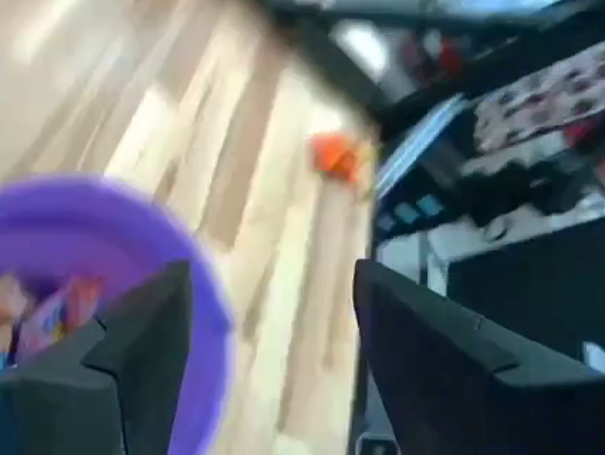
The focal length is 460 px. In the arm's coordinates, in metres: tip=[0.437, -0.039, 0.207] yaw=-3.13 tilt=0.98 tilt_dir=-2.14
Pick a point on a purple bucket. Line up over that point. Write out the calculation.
Purple bucket: at (56, 228)
Going straight down, the gripper lands at: (11, 357)
Gap right in the image ≈ -0.004 m
Gap up in the image ≈ 0.062 m
Image right, in the arm's axes = (cos(yaw), sin(yaw)) = (cos(-3.13), sin(-3.13)) = (-1.000, -0.012)
Image up, in the arm's axes = (-sin(yaw), cos(yaw)) = (0.012, -1.000)
Move = gap right × image right + gap up × image up = -0.004 × (-1.000, -0.012) + 0.062 × (0.012, -1.000) = (0.005, -0.062) m
New position = tip + move = (0.437, -0.039) + (0.005, -0.062) = (0.442, -0.101) m
Distance to move = √(0.005² + (-0.062)²) = 0.062 m
Lined up already (within 0.02 m)? 0.062 ≥ 0.02, so no
